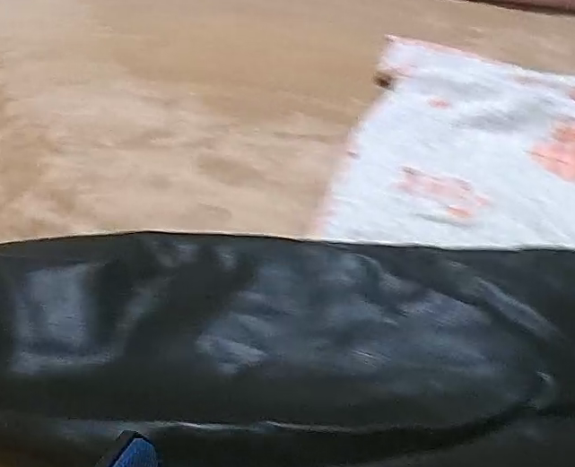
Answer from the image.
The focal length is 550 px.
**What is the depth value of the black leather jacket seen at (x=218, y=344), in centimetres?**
22.1 centimetres

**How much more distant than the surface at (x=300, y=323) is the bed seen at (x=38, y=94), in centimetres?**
22.4 centimetres

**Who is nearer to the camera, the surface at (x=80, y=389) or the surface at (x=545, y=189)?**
the surface at (x=80, y=389)

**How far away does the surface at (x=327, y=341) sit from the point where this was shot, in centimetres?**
22.6 centimetres

